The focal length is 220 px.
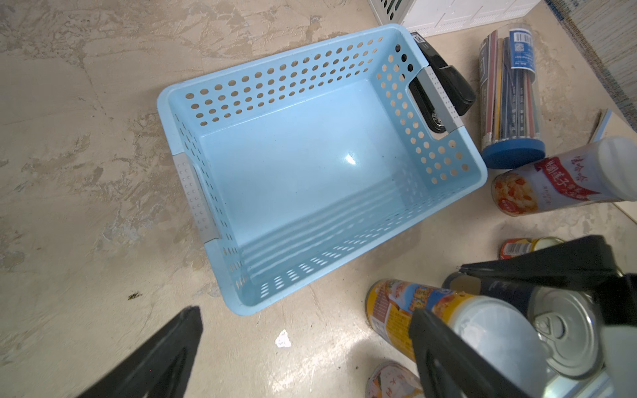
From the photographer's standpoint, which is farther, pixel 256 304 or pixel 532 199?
pixel 532 199

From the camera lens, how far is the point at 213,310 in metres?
0.246

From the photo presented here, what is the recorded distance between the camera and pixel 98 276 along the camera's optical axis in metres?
0.236

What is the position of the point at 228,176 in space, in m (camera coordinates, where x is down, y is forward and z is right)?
(-0.020, 0.277, -0.102)

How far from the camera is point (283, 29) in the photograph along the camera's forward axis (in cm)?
34.4

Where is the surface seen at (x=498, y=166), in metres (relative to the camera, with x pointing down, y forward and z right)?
(-0.040, 0.342, 0.290)

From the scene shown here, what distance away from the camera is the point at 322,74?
29.2 centimetres

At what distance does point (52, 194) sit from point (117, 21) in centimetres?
22.9

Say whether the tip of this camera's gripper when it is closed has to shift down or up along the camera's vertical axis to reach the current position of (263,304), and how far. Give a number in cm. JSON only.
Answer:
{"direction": "down", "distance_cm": 3.2}

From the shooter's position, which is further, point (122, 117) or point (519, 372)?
point (122, 117)

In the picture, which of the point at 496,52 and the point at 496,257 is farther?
the point at 496,52

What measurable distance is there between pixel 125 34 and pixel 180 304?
13.27 inches

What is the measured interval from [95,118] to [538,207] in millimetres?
570

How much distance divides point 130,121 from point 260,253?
0.734 ft

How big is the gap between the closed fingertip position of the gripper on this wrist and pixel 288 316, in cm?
18.4

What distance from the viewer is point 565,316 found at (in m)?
0.194

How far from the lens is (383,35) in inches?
10.75

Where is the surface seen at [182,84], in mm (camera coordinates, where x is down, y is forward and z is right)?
(-98, 214, -123)

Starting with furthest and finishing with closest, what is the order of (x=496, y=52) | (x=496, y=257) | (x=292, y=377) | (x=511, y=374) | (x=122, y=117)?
1. (x=496, y=52)
2. (x=496, y=257)
3. (x=122, y=117)
4. (x=292, y=377)
5. (x=511, y=374)

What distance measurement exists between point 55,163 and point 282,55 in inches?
11.04

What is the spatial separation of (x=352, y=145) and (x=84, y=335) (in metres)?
0.362

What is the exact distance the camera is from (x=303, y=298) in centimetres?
26.5

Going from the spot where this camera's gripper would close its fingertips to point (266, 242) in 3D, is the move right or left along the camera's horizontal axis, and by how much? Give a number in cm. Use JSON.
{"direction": "left", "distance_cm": 5.3}

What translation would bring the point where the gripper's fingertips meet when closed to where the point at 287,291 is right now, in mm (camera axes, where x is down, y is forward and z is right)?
(24, 88, -19)

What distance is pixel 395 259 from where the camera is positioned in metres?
0.293

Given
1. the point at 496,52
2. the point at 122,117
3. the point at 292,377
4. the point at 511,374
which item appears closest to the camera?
the point at 511,374

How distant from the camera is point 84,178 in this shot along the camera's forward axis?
25.4 cm
